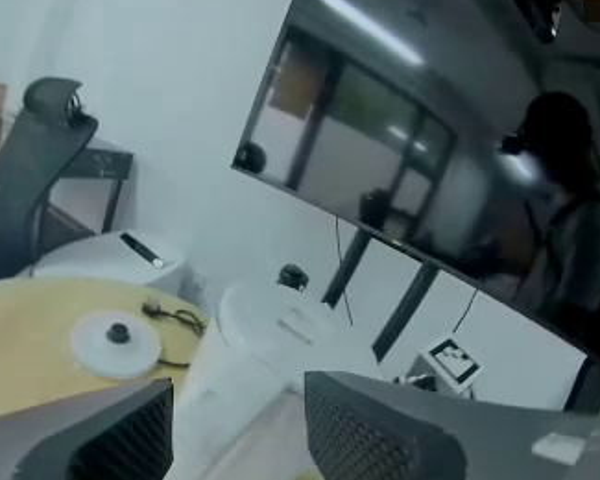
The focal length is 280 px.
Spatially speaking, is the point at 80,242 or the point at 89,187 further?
the point at 89,187

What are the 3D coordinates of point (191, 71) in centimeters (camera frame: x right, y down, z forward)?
(-47.4, -80.0, 110.3)

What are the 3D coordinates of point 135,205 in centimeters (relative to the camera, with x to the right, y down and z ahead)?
(-84.4, -17.9, 126.7)

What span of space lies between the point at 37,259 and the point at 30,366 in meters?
0.80

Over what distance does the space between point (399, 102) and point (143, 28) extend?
1.39 metres

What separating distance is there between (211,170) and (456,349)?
3.673 feet

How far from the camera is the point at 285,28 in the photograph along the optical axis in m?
0.82

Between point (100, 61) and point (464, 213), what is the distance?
185.0 cm

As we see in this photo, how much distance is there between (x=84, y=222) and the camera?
127.9cm

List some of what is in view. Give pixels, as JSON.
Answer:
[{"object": "kettle", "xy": [240, 394]}]

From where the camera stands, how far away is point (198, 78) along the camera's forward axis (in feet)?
3.62

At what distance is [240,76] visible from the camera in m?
1.08

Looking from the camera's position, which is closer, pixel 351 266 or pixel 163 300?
pixel 163 300

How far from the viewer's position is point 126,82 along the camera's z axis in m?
1.16

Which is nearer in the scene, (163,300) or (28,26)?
(163,300)

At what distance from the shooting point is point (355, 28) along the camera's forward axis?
2.263ft

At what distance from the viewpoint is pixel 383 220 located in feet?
2.23

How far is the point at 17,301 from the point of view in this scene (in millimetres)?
299
